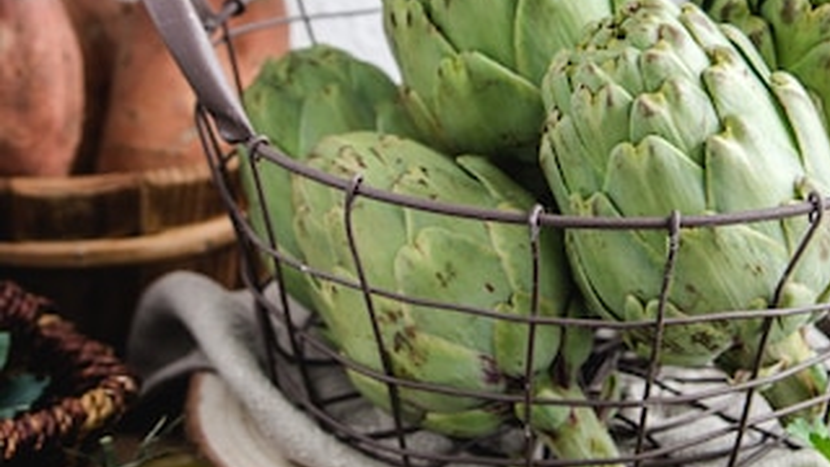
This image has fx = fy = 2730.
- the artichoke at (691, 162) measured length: 5.1 in.
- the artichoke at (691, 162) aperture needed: 3.5 in.
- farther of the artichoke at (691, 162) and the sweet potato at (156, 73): The sweet potato.
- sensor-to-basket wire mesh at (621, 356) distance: 38.6 in.
